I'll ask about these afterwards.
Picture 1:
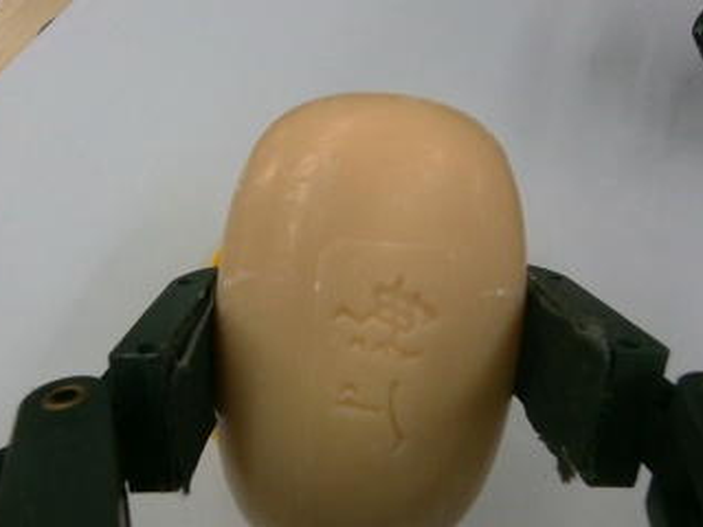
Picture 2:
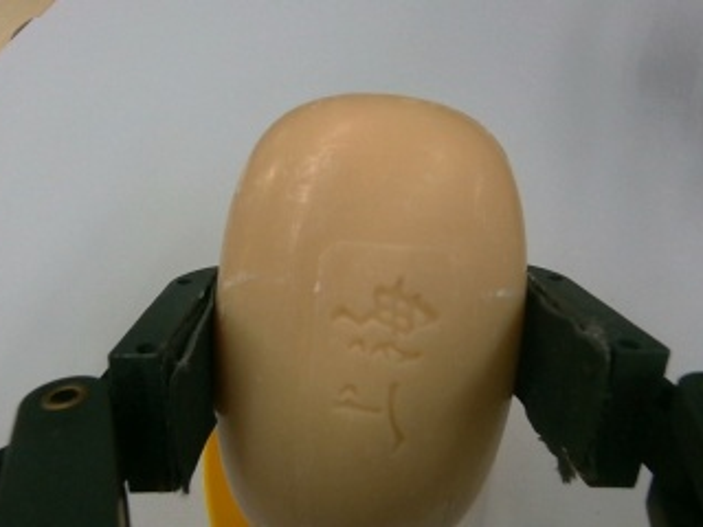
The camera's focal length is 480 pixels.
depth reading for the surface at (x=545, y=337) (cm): 8.2
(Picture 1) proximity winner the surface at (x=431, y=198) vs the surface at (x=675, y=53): surface at (x=431, y=198)
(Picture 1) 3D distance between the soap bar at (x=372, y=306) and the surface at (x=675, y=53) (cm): 35.2
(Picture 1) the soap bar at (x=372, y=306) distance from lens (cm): 7.3
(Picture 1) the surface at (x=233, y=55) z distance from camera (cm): 32.6
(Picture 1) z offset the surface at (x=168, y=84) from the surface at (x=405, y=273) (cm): 23.9
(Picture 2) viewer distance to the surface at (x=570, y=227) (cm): 23.2
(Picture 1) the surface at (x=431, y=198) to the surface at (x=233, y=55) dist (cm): 30.1
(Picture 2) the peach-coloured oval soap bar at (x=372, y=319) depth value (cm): 7.3
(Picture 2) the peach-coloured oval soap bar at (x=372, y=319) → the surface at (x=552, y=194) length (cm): 19.8
